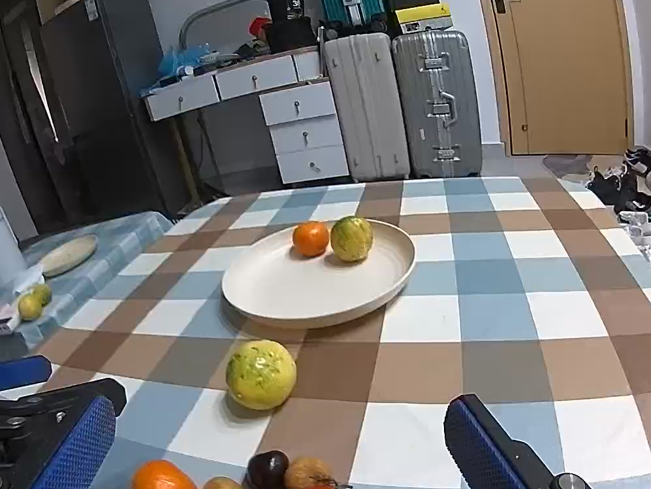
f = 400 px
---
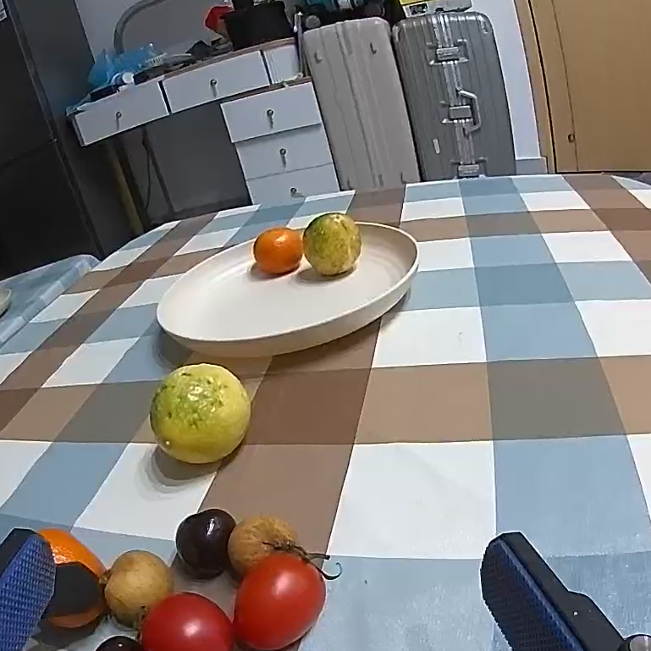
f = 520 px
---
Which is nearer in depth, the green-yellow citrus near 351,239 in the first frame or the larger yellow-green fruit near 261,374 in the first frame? larger yellow-green fruit
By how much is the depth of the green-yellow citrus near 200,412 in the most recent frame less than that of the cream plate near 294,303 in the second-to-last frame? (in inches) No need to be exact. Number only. 6
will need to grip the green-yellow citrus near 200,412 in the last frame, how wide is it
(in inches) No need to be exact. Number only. 2
